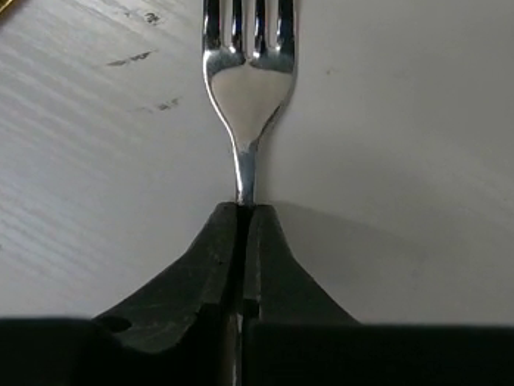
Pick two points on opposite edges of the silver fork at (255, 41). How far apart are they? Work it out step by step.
Real size ≈ 2.3 cm
Opposite edges: (203, 41), (295, 41)
Size in pixels = 295 − 203 = 92 px
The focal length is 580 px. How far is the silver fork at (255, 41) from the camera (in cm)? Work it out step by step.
Depth = focal length × real size / size in pixels = 580 × 2.3 / 92 = 14.5 cm
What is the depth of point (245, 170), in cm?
14.8
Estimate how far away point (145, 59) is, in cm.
14.5
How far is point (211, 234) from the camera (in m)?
0.117
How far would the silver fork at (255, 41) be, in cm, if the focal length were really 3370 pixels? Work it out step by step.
Depth = focal length × real size / size in pixels = 3370 × 2.3 / 92 = 84.2 cm
